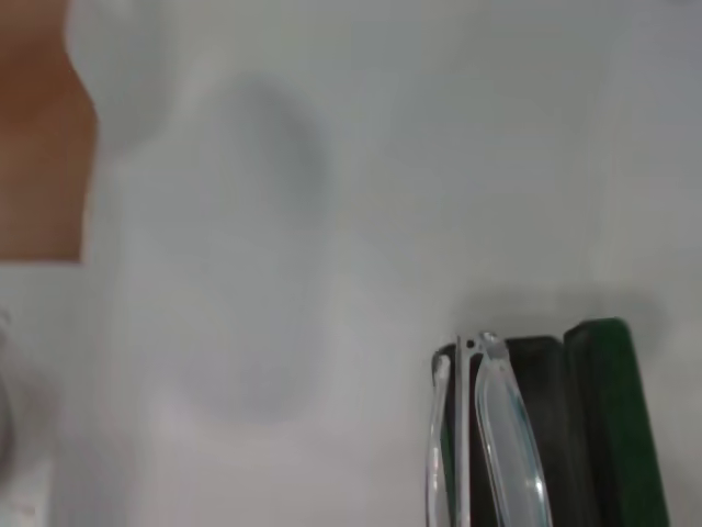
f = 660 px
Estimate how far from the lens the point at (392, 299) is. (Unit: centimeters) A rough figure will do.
34 centimeters

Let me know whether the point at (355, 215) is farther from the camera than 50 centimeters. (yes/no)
no

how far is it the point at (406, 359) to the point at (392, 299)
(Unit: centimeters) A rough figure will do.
3 centimeters

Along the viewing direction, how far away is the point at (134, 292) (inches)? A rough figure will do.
13 inches

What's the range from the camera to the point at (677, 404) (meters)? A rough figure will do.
0.35 meters

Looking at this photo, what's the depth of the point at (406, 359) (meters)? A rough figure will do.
0.33 meters

